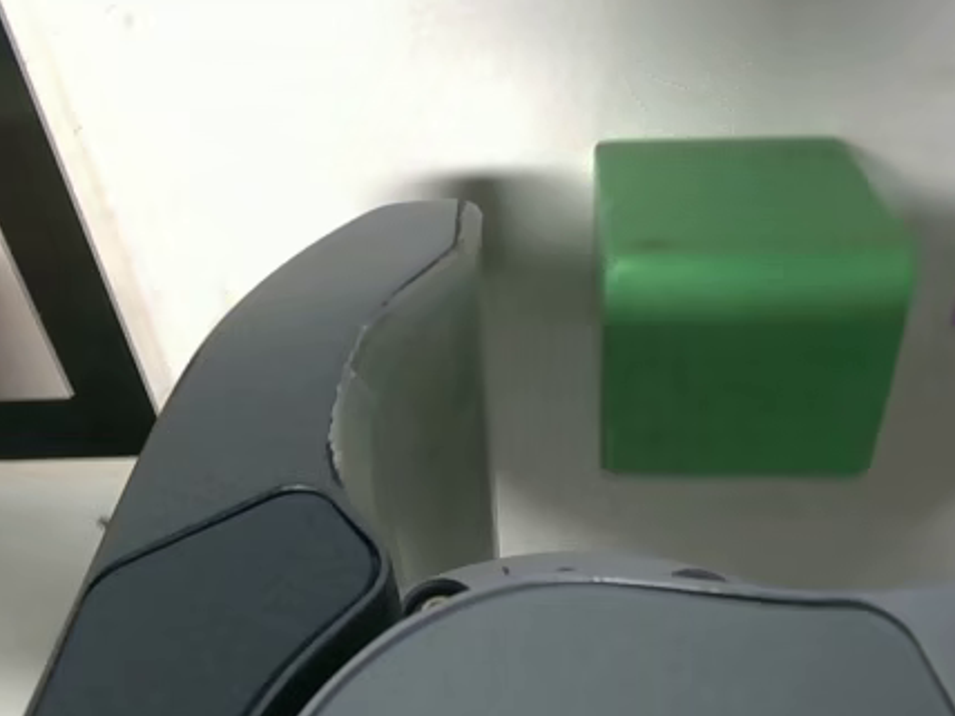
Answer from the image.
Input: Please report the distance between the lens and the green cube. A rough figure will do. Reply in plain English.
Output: Depth: 113 millimetres.
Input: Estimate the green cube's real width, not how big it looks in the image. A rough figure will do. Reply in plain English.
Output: About 39 millimetres.
